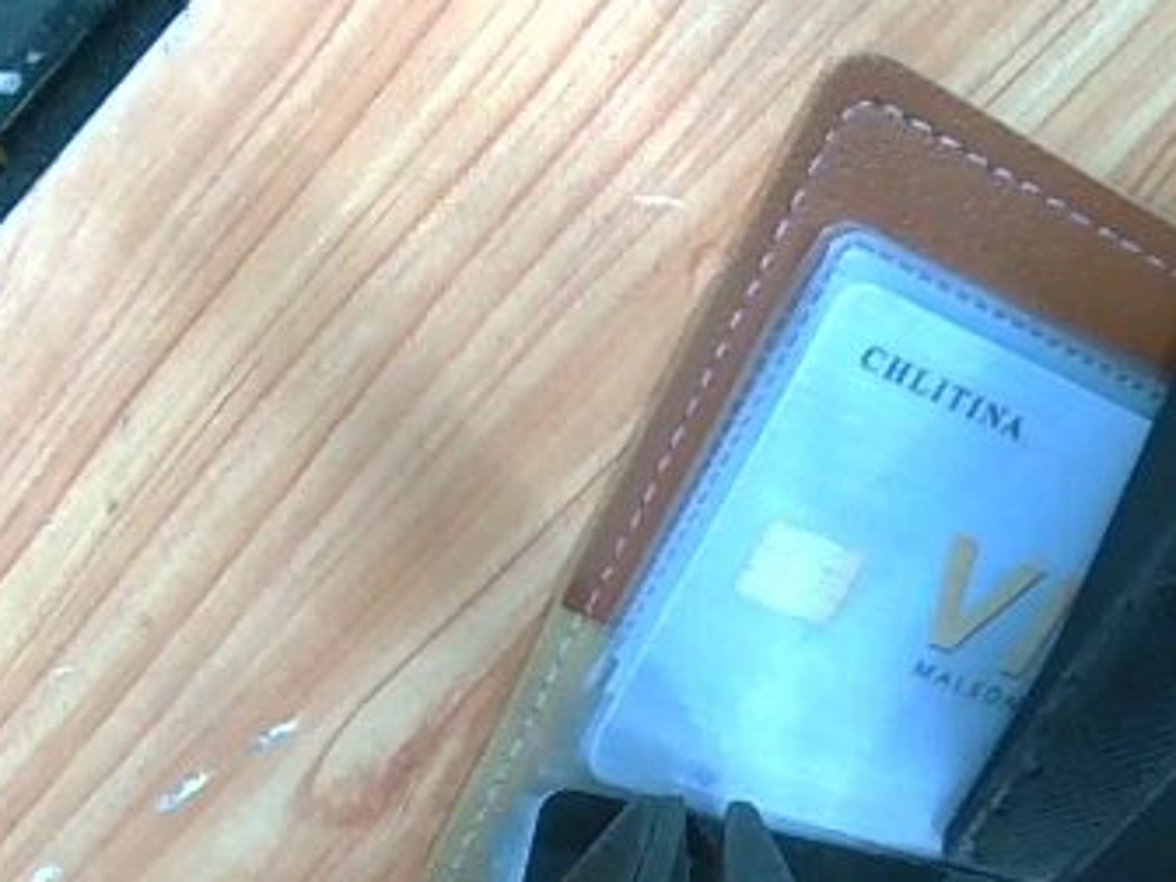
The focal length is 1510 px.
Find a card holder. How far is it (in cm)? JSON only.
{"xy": [890, 435], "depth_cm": 14.0}
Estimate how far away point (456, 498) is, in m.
0.140
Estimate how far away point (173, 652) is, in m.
0.141
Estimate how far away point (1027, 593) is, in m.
0.149
